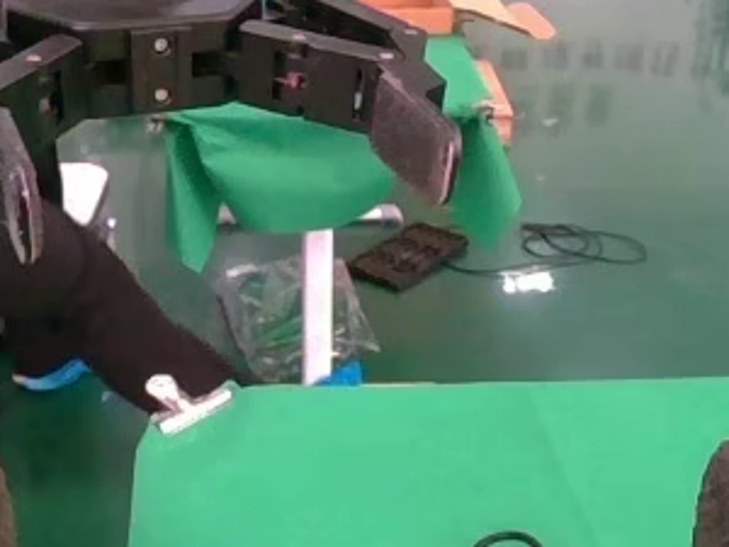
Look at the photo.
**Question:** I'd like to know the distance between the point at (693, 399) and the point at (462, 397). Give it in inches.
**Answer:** Approx. 7.7 inches

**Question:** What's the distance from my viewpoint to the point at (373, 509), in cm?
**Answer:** Approx. 76.9 centimetres

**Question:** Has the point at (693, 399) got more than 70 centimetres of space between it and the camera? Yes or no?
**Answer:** Yes

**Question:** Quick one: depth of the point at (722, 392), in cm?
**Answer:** Approx. 92.6 centimetres

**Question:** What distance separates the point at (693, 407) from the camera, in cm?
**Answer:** Approx. 90.4 centimetres

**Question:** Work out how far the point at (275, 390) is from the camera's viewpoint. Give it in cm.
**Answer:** Approx. 90.6 centimetres

